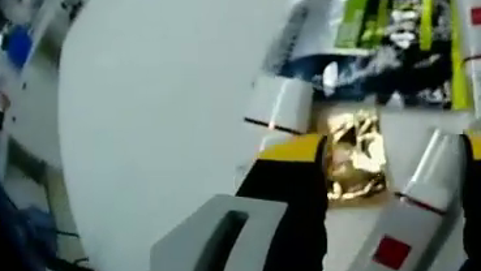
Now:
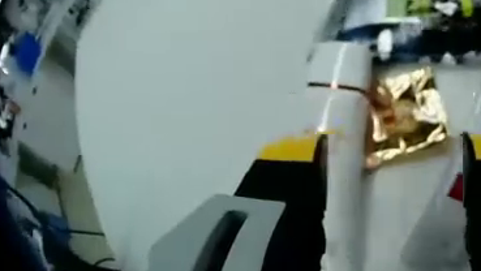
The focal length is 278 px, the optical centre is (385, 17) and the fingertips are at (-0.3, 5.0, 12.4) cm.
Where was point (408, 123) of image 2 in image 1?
[346, 168]
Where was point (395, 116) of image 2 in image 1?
[334, 159]
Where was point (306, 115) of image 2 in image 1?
[246, 150]
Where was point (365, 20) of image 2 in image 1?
[314, 49]
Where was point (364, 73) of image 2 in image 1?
[302, 115]
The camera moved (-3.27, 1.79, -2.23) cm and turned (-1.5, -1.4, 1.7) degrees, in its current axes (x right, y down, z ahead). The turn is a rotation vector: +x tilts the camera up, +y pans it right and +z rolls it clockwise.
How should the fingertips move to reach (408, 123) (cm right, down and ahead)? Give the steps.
In image 1: (346, 168)
Lens distortion: too large to triangulate
Depth by eye ~ 17.3 cm
Right of the camera ~ 1.5 cm
Down from the camera ~ 7.0 cm
Offset = (right, down, depth) - fingertips = (1.5, 7.0, 17.3) - (-0.3, 5.0, 12.4) = (1.8, 2.0, 4.9) cm
Between the fingers? no
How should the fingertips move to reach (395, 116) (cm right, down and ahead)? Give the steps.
In image 1: (334, 159)
Lens distortion: too large to triangulate
Depth by eye ~ 17.8 cm
Right of the camera ~ 0.6 cm
Down from the camera ~ 6.7 cm
Offset = (right, down, depth) - fingertips = (0.6, 6.7, 17.8) - (-0.3, 5.0, 12.4) = (0.9, 1.7, 5.4) cm
Between the fingers? no
